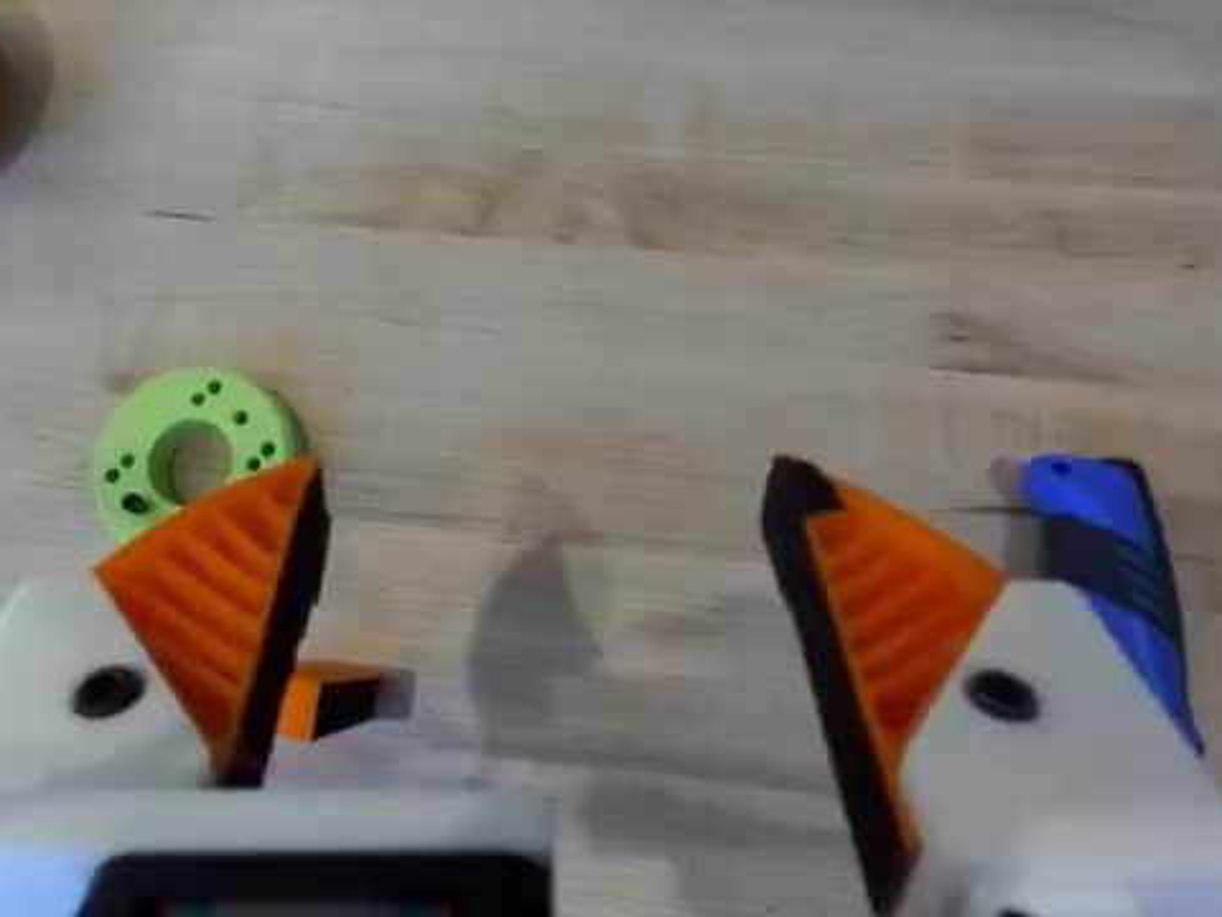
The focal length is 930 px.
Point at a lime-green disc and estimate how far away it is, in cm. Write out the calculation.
Location: (202, 396)
Edges: (90, 483), (270, 393)
Span in pixels = √((270 − 90)² + (483 − 393)²) = 201 px
Physical span ≈ 8.7 cm
Distance = focal length × physical span / span in pixels = 930 × 8.7 / 201 = 40.3 cm
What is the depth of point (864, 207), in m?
0.42
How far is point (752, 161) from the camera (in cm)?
42.8
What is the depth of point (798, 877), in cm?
36.4
